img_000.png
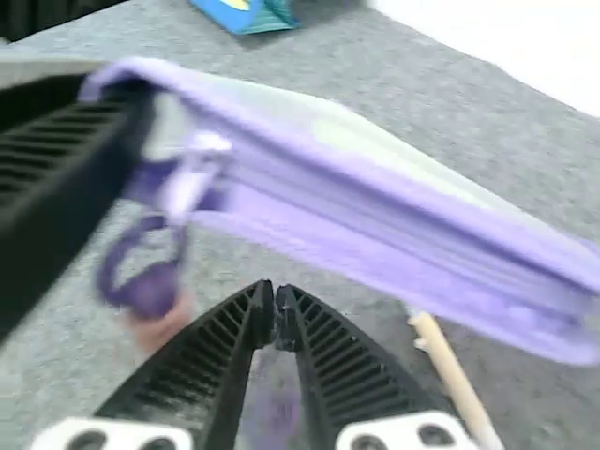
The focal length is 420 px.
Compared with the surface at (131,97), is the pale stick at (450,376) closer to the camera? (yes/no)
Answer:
no
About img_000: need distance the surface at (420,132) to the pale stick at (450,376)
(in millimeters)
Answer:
201 millimetres
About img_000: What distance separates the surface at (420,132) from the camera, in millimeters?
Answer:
353 millimetres
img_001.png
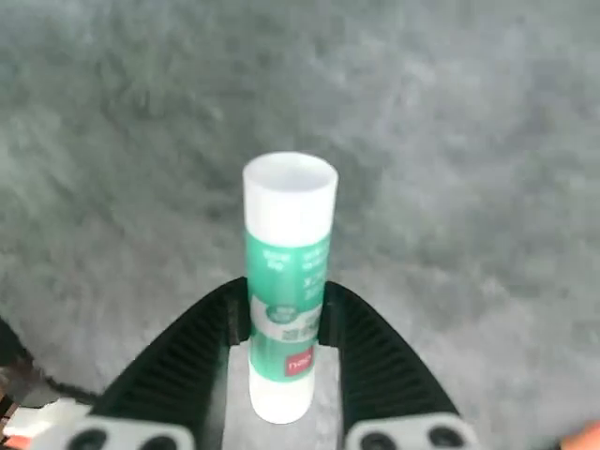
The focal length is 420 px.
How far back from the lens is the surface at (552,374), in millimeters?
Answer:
152 millimetres
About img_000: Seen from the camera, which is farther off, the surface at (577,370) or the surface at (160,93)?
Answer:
the surface at (577,370)
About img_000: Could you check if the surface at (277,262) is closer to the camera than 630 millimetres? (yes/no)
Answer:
yes
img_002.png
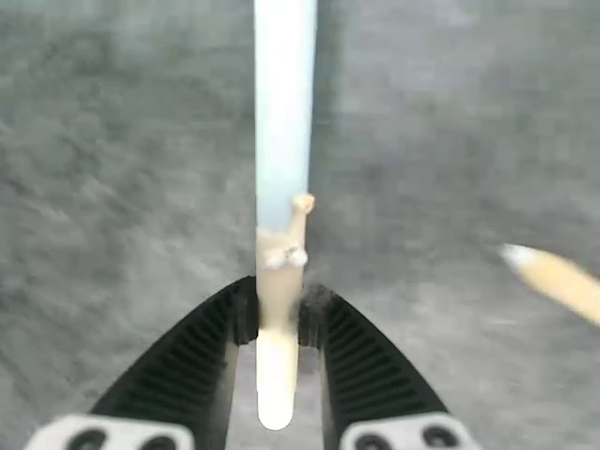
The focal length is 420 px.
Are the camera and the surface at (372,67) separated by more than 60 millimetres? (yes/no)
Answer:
yes
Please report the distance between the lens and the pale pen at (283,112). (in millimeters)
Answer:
88 millimetres
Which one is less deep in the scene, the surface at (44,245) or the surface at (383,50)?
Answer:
the surface at (383,50)
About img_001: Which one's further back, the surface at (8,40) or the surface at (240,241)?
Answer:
the surface at (240,241)
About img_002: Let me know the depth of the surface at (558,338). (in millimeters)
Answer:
133 millimetres
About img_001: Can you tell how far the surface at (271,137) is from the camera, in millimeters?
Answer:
107 millimetres
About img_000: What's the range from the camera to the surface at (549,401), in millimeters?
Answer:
227 millimetres
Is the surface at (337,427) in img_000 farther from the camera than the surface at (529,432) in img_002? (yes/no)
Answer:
no
